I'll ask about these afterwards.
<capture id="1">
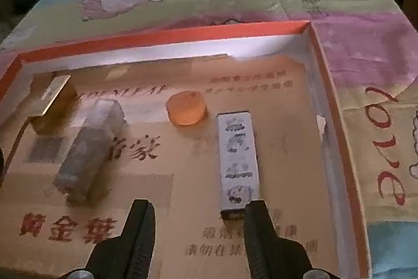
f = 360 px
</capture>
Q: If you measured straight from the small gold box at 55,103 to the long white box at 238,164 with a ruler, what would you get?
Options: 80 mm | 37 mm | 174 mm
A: 174 mm
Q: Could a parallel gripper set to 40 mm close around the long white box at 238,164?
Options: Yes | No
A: Yes
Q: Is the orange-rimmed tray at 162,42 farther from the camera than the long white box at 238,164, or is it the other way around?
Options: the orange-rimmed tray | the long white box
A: the orange-rimmed tray
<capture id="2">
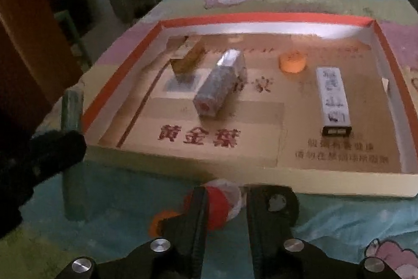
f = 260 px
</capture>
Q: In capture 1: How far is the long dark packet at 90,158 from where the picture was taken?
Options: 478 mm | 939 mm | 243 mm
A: 243 mm
